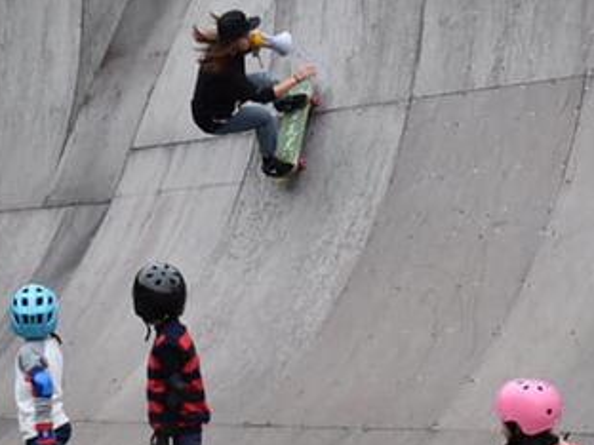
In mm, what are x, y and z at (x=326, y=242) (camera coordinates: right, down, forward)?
(213, 143, 10630)

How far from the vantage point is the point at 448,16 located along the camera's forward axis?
1051 cm

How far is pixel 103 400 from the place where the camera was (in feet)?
36.4

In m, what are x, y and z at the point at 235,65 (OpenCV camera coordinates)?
(-0.44, -1.12, 10.49)

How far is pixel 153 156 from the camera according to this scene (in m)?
13.0

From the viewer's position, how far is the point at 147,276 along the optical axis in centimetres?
751

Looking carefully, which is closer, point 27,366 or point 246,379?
point 27,366

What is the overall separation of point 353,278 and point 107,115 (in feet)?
15.3

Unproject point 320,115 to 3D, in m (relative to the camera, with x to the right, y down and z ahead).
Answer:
(0.18, -0.82, 11.17)

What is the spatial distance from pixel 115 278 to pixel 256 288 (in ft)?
5.79

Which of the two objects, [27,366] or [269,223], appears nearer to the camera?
[27,366]

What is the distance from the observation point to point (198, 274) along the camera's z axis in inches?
450

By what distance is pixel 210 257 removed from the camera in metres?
11.5

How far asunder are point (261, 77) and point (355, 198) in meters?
1.17

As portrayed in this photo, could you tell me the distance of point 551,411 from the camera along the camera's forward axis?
6.71 m

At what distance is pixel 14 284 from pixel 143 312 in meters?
6.21

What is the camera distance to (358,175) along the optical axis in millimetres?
10628

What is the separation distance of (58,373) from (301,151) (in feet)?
11.3

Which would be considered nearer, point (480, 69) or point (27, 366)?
point (27, 366)

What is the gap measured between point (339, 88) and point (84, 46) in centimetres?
428

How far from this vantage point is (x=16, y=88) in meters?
15.2
